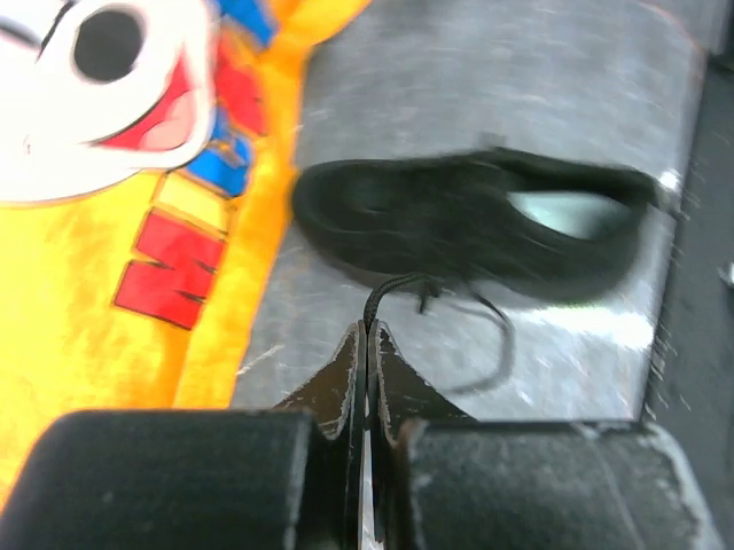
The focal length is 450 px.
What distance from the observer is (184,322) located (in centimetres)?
34.4

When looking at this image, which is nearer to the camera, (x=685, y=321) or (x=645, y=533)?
(x=645, y=533)

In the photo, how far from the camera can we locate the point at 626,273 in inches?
12.52

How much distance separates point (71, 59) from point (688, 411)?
1.703 feet

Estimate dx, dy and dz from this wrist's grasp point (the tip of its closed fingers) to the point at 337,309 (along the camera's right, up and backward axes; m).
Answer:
(-0.029, -0.010, -0.240)

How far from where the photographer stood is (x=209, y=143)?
0.339 m

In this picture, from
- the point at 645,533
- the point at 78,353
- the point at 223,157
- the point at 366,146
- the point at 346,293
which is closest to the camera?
the point at 645,533

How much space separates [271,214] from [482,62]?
255 millimetres

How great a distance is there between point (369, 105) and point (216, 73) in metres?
0.153

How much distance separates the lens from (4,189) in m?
0.284

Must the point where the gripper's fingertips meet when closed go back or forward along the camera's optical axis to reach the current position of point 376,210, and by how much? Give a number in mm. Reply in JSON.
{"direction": "forward", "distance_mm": 182}

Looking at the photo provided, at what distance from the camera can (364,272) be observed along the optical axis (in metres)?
0.365

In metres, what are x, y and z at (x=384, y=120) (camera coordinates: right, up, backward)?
(0.011, 0.150, -0.432)

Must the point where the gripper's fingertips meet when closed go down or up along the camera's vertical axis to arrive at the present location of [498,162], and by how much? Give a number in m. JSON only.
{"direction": "up", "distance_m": 0.093}

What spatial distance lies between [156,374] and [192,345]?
0.128 ft

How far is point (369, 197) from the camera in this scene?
0.334m

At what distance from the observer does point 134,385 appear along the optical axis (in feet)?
1.020

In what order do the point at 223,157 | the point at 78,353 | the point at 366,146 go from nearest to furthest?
the point at 78,353, the point at 223,157, the point at 366,146

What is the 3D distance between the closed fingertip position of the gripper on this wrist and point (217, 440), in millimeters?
117

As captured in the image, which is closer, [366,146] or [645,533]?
[645,533]

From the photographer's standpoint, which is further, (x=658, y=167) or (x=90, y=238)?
(x=658, y=167)

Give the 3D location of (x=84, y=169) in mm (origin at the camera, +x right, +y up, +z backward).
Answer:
(-196, 73, -302)

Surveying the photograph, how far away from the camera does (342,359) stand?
11.0 centimetres

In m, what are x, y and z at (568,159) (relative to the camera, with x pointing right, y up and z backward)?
(0.177, 0.107, -0.408)

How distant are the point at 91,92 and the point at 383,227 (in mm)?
223

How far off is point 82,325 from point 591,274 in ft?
1.114

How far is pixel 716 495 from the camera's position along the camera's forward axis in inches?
12.96
